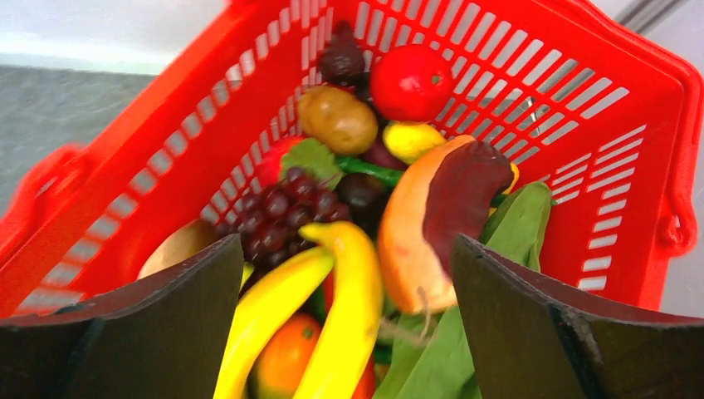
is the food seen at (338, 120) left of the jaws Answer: Yes.
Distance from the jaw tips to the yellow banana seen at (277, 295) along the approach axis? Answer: About 24 mm along the axis.
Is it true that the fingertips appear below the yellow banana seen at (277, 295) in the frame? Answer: No.
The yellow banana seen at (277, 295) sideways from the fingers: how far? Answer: My estimate is 48 mm to the left.
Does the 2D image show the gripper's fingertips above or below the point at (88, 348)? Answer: The gripper's fingertips appear above the point at (88, 348) in the 2D image.
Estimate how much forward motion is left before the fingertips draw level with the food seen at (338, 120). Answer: The food seen at (338, 120) is 201 mm ahead.
